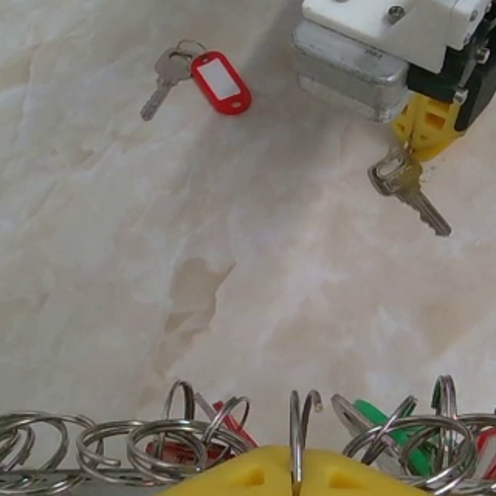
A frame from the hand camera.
The red-tagged key at 214,75 is roughly 2.2 centimeters across.
